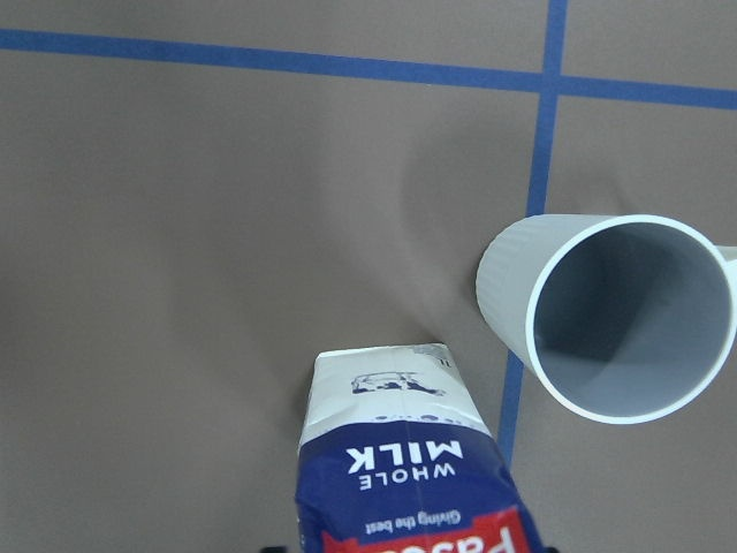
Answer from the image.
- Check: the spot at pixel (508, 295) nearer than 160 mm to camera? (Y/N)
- N
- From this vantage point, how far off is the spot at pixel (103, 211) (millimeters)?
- Estimated at 280 mm.
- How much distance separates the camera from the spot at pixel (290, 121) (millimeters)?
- Estimated at 277 mm.
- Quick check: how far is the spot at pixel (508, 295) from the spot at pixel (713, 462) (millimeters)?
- They're about 198 mm apart.
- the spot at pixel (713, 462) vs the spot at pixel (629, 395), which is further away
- The spot at pixel (713, 462) is farther.
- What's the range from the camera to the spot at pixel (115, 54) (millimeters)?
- It's roughly 269 mm from the lens.
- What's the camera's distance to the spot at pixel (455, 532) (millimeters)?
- 157 mm, roughly.
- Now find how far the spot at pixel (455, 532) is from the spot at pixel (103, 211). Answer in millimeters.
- Somewhere around 233 mm.
